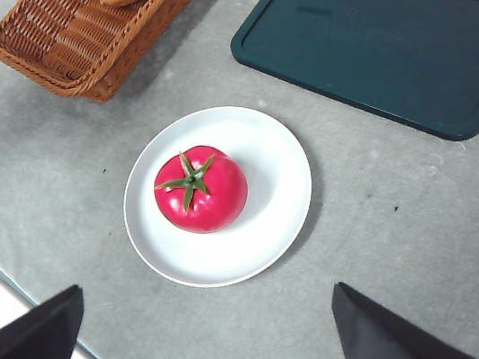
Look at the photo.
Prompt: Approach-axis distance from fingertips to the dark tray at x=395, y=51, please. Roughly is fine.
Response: 0.32 meters.

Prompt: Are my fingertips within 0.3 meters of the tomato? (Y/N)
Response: Y.

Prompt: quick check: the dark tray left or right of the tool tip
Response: Right.

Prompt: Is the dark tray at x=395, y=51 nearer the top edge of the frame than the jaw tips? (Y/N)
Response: Y.

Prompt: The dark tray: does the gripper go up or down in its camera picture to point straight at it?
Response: Up.

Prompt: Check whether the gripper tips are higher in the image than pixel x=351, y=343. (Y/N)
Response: Y.

